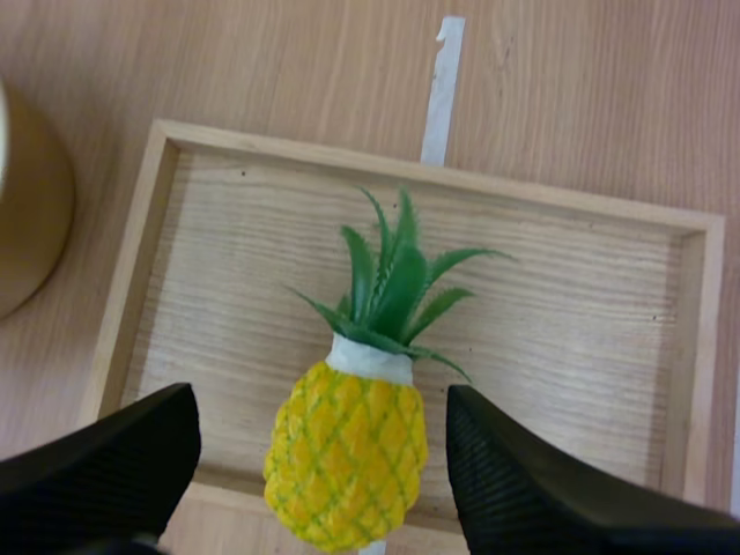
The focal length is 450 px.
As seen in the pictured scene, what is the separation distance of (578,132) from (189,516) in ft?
0.874

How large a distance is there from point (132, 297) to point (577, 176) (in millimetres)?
221

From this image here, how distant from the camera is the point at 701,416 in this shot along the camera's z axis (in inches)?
7.35

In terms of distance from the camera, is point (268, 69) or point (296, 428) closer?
point (296, 428)

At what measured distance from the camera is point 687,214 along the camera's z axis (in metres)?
0.197

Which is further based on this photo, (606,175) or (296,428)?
(606,175)

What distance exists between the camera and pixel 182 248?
0.214 m

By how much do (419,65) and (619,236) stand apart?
0.132 metres

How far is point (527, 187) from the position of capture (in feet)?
0.654

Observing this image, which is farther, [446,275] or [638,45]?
[638,45]

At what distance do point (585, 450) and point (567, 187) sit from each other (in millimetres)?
125

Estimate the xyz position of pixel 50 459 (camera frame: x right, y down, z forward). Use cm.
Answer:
(-5.2, 2.9, 7.2)

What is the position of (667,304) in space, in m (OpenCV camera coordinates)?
(0.137, 0.011, 0.207)

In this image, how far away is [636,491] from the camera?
2.47 inches

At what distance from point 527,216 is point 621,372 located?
0.084 metres

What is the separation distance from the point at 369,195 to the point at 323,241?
0.031 meters

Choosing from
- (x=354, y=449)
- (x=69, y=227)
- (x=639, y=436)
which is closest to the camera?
(x=354, y=449)

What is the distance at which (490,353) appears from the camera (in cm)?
20.6

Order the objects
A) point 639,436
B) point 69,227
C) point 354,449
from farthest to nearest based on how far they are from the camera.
point 69,227 → point 639,436 → point 354,449

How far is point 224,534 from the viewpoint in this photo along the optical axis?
0.205 m

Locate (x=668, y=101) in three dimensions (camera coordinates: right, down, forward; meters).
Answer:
(0.152, -0.093, 0.228)

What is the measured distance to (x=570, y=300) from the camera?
0.684 feet

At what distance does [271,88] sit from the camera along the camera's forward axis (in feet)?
0.766
